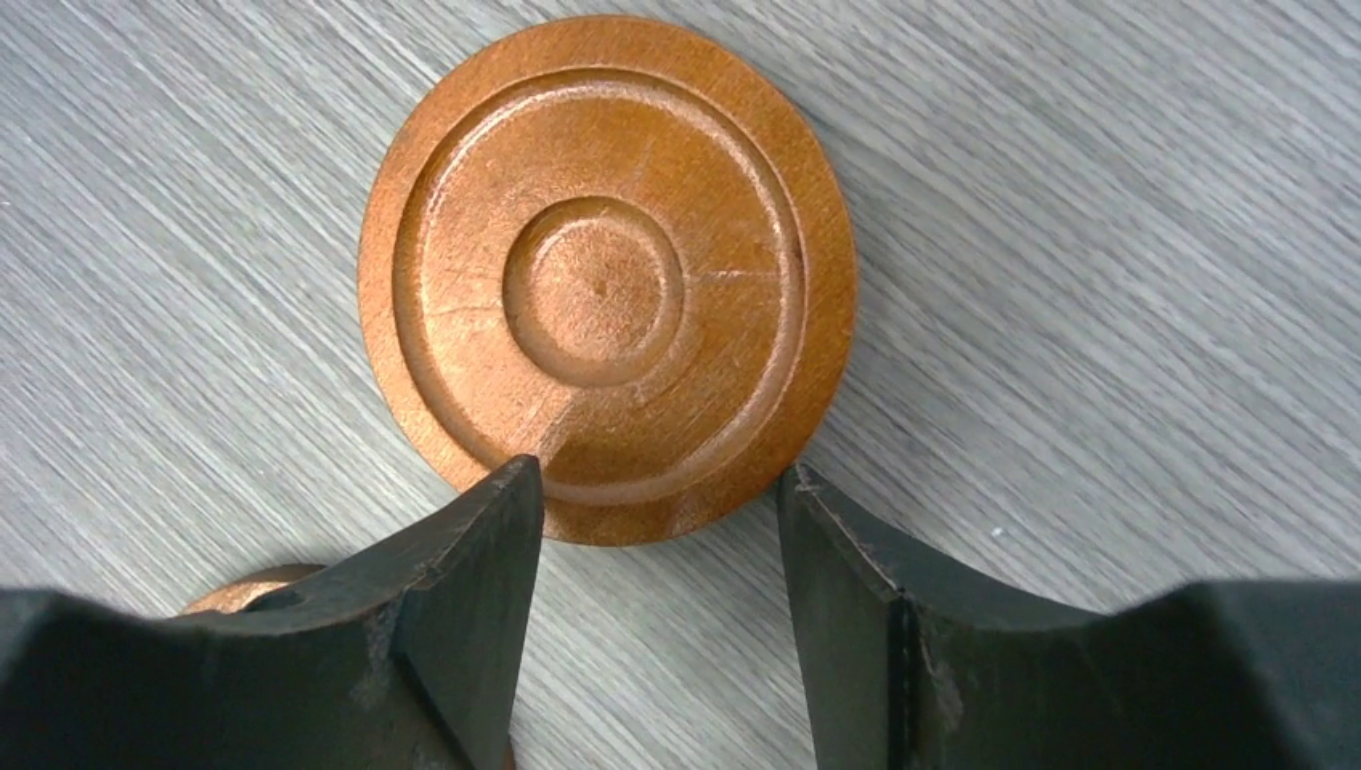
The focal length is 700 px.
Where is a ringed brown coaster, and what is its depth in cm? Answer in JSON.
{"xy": [607, 249], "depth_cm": 14.7}
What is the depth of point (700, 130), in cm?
13.7
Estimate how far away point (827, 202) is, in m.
0.134
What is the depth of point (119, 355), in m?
0.188
